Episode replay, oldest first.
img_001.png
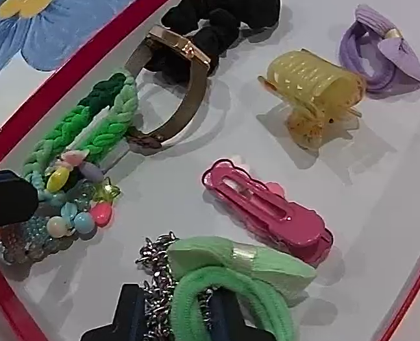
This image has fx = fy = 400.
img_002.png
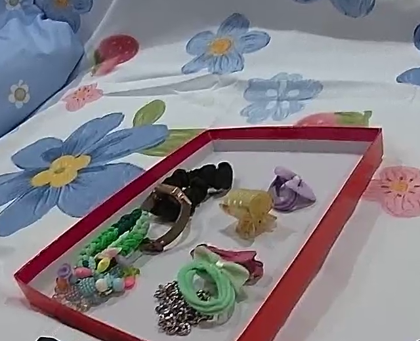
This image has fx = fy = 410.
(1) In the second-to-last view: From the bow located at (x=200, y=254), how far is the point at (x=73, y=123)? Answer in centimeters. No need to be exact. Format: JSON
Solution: {"answer_cm": 11}
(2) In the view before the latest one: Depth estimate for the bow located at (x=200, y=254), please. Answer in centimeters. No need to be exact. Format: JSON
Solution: {"answer_cm": 12}
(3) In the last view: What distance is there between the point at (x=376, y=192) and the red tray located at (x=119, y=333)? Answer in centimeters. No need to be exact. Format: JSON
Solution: {"answer_cm": 23}
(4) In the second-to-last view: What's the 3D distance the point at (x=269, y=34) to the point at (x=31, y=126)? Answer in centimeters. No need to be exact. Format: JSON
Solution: {"answer_cm": 15}
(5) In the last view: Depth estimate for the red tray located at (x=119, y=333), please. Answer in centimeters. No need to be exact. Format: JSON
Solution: {"answer_cm": 20}
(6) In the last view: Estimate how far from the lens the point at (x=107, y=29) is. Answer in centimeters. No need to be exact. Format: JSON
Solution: {"answer_cm": 77}
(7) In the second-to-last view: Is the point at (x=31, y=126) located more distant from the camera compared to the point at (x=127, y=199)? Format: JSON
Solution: {"answer": true}
